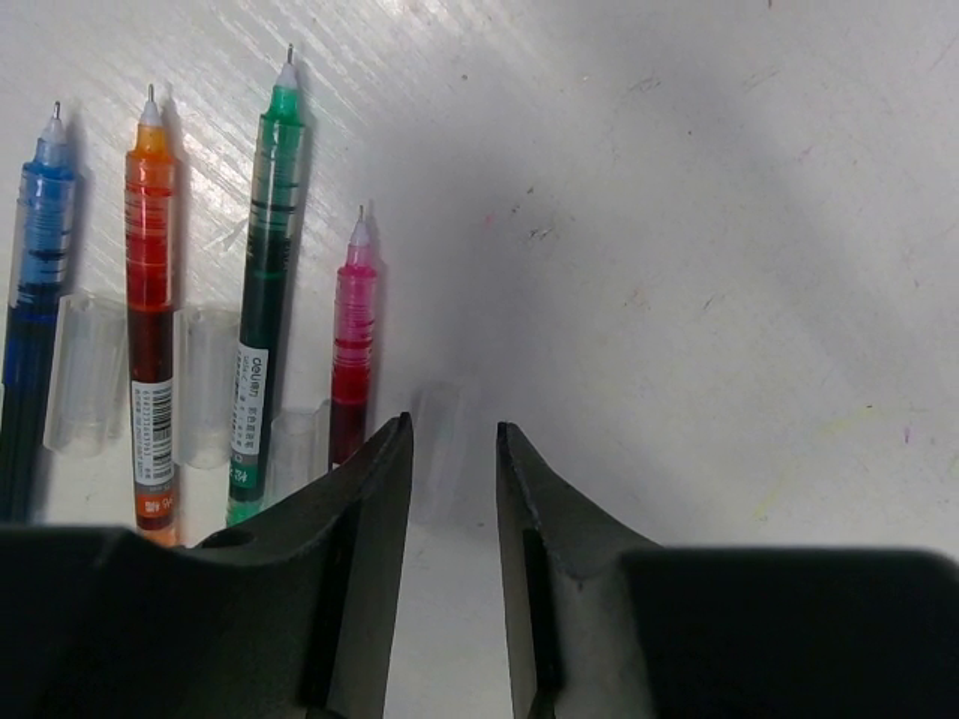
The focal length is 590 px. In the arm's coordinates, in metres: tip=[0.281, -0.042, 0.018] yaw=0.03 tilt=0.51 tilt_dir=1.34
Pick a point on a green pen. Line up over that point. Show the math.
Green pen: pixel (277, 168)
Spot straight below the gripper: (450, 413)
Offset right in the image: about -0.036 m
Offset up in the image: about 0.064 m
Image right, in the arm's axes = (cos(yaw), sin(yaw)) = (cos(0.03), sin(0.03)) = (1.000, 0.030)
Image up, in the arm's axes = (-sin(yaw), cos(yaw)) = (-0.030, 1.000)
Move = offset right * image right + offset up * image up = -0.036 * (1.000, 0.030) + 0.064 * (-0.030, 1.000) = (-0.038, 0.063) m
Target = tip + move = (0.281, -0.042) + (-0.038, 0.063) = (0.243, 0.021) m
Length of the move = sqrt((-0.038)^2 + 0.063^2) = 0.074 m
Lined up before moving (within 0.02 m)? 0.074 >= 0.02, so no
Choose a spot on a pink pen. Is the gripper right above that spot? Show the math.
Pink pen: pixel (357, 276)
Spot straight below the gripper: (450, 413)
Offset right in the image: about -0.022 m
Offset up in the image: about 0.040 m
Image right, in the arm's axes = (cos(yaw), sin(yaw)) = (cos(0.03), sin(0.03)) = (1.000, 0.030)
Image up, in the arm's axes = (-sin(yaw), cos(yaw)) = (-0.030, 1.000)
Move = offset right * image right + offset up * image up = -0.022 * (1.000, 0.030) + 0.040 * (-0.030, 1.000) = (-0.023, 0.039) m
Target = tip + move = (0.281, -0.042) + (-0.023, 0.039) = (0.258, -0.003) m
Length of the move = sqrt((-0.023)^2 + 0.039^2) = 0.045 m
Lined up (within 0.02 m)? 0.045 >= 0.02, so no
